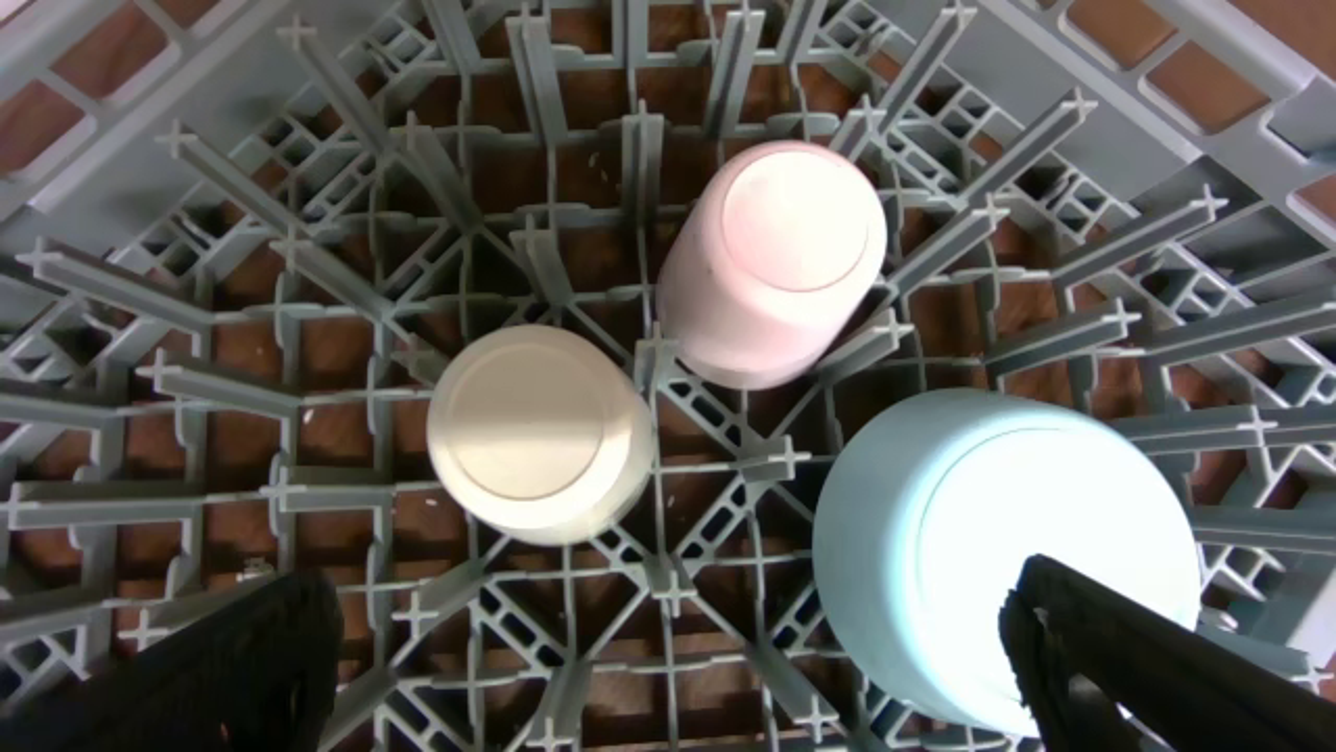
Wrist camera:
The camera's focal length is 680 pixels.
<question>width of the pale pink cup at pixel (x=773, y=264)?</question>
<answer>Roughly 0.056 meters.</answer>
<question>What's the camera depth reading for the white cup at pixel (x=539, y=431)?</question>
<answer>Roughly 0.188 meters.</answer>
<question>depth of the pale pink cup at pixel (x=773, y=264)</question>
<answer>Roughly 0.201 meters.</answer>
